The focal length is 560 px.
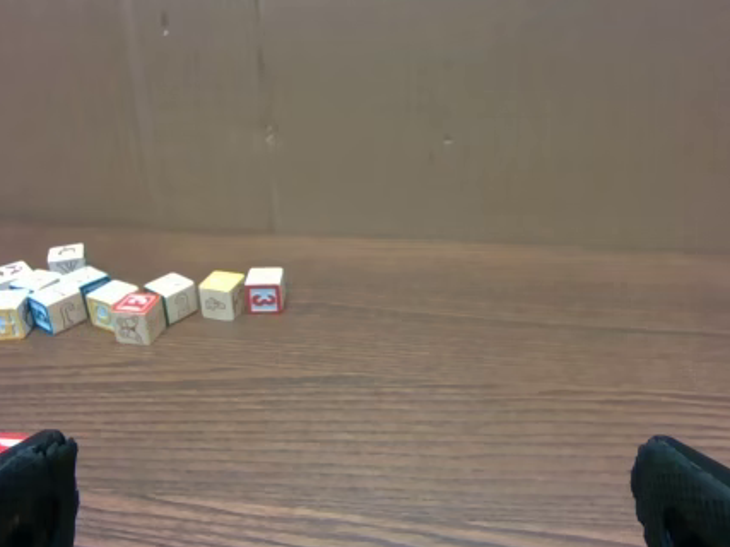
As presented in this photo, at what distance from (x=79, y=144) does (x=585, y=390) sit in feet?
1.924

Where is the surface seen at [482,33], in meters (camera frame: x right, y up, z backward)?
(0.113, 0.230, -0.522)

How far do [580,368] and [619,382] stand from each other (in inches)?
1.11

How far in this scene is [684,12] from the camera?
494 millimetres

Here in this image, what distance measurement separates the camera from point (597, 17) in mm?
504

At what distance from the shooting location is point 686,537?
0.085 meters

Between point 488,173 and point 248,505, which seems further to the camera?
point 488,173

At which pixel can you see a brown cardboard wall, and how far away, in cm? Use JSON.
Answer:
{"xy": [512, 91], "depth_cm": 54.3}

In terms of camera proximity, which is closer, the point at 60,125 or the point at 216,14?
the point at 216,14

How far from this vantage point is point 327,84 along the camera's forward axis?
0.562 metres

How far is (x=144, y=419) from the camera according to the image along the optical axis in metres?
0.367

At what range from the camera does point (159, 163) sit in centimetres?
62.7

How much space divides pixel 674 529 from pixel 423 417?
28.6 cm

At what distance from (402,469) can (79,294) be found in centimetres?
31.0

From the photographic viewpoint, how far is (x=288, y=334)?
1.505 ft

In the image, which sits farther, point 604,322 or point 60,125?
point 60,125

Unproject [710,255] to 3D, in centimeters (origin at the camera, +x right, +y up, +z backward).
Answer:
(37.0, 1.9, -58.8)

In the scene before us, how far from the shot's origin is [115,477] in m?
0.325
